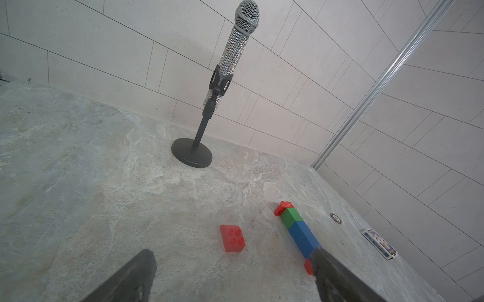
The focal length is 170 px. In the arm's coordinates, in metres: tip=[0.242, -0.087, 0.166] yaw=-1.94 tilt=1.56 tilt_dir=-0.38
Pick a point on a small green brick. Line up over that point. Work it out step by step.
Small green brick: pixel (290, 216)
Going straight down, the gripper lands: below the picture
Gap right in the picture ≈ 0.213 m
Gap up in the picture ≈ 0.240 m
Picture right, in the arm's axes = (cos(yaw), sin(yaw)) = (cos(-1.94), sin(-1.94)) = (-0.361, -0.933)
Picture up, in the arm's axes = (-sin(yaw), cos(yaw)) = (0.933, -0.361)
Move = gap right × picture right + gap up × picture up = 0.213 × (-0.361, -0.933) + 0.240 × (0.933, -0.361) = (0.147, -0.285) m
New position = tip + move = (0.242, -0.087) + (0.147, -0.285) = (0.389, -0.372) m
Distance to move = √(0.147² + (-0.285)²) = 0.321 m
Lined up before moving (within 0.02 m)? 0.321 ≥ 0.02, so no
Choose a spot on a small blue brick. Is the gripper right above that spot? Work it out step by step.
Small blue brick: pixel (306, 241)
Going straight down, the gripper lands: below the picture
Gap right in the picture ≈ 0.235 m
Gap up in the picture ≈ 0.181 m
Picture right, in the arm's axes = (cos(yaw), sin(yaw)) = (cos(-1.94), sin(-1.94)) = (-0.361, -0.933)
Picture up, in the arm's axes = (-sin(yaw), cos(yaw)) = (0.933, -0.361)
Move = gap right × picture right + gap up × picture up = 0.235 × (-0.361, -0.933) + 0.181 × (0.933, -0.361) = (0.084, -0.285) m
New position = tip + move = (0.242, -0.087) + (0.084, -0.285) = (0.326, -0.372) m
Distance to move = √(0.084² + (-0.285)²) = 0.297 m
Lined up (within 0.02 m)? 0.297 ≥ 0.02, so no
